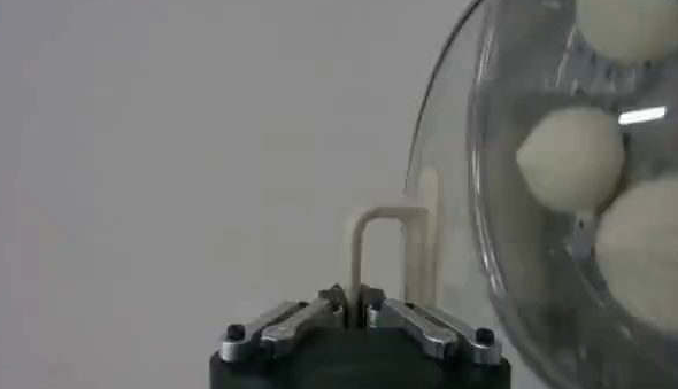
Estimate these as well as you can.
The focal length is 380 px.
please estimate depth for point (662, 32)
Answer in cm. Measured from the camera, point (662, 32) is 20.2 centimetres away.
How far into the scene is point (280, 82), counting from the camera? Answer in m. Point (280, 82) is at a depth of 0.507 metres.
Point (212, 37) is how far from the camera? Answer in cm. Point (212, 37) appears at a camera distance of 50.1 centimetres.
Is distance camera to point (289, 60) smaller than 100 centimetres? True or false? True
